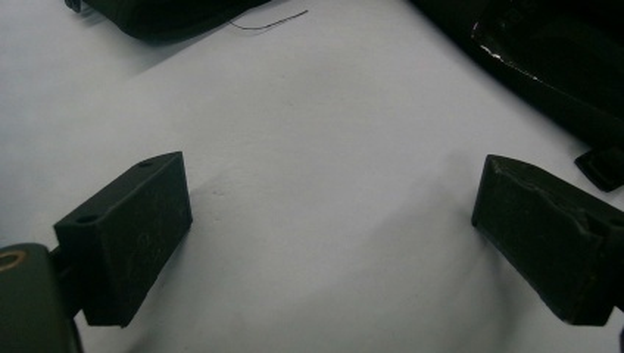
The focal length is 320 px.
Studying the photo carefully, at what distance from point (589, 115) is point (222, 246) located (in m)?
0.137

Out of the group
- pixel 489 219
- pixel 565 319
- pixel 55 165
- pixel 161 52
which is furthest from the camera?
pixel 161 52

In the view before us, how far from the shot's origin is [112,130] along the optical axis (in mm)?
113

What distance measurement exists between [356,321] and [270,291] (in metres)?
0.026

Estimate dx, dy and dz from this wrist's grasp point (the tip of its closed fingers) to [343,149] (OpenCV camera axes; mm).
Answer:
(1, -12, 1)

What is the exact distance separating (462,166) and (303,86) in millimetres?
65

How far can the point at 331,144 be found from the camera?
0.113 meters

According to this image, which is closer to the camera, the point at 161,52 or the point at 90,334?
the point at 90,334

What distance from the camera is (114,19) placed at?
0.117m

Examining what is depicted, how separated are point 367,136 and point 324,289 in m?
0.055

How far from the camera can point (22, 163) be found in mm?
107

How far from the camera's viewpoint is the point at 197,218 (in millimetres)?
101

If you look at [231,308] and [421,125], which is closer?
[231,308]

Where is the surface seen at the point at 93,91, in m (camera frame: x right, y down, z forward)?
(-0.083, -0.032, 0.120)

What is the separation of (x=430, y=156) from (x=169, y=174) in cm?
8.4

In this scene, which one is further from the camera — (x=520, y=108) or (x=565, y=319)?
(x=520, y=108)

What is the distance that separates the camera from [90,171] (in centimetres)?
10.6

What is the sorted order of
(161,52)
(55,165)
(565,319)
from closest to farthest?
(565,319)
(55,165)
(161,52)

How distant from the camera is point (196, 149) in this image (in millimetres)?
111

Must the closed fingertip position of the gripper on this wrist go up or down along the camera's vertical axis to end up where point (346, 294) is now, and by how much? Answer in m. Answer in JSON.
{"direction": "down", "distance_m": 0.032}

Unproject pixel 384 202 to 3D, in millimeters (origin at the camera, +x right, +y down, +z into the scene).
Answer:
(24, 8, 105)

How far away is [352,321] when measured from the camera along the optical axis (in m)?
0.090

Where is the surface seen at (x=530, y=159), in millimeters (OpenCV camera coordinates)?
(78, -6, 113)

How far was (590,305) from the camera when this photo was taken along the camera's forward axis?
0.199 ft

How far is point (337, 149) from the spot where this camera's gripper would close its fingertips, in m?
0.012

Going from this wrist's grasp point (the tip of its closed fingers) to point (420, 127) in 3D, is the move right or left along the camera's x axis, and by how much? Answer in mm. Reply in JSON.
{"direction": "right", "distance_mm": 30}

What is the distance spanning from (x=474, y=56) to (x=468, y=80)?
13mm
